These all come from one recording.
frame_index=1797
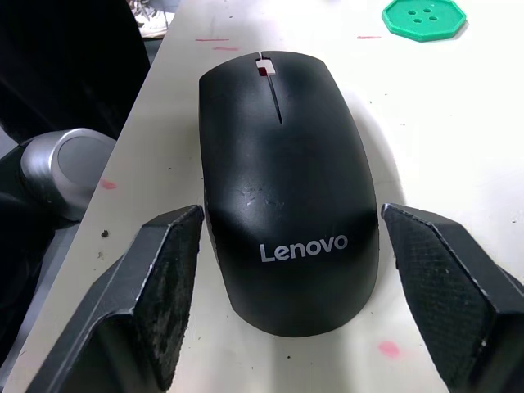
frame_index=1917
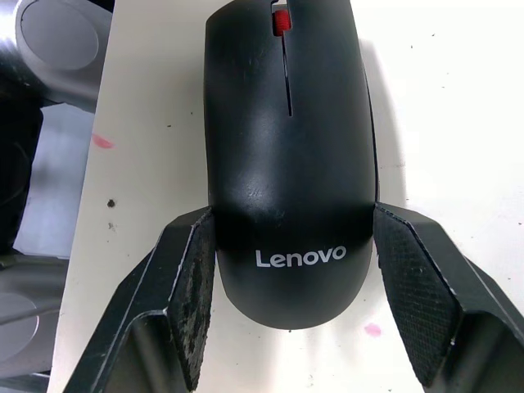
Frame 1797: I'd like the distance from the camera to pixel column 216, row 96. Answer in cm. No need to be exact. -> 13
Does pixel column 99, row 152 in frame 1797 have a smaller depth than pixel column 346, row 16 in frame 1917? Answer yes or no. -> no
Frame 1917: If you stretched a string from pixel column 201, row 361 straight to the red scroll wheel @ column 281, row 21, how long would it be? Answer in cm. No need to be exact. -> 10
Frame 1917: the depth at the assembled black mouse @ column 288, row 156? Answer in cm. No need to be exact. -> 9
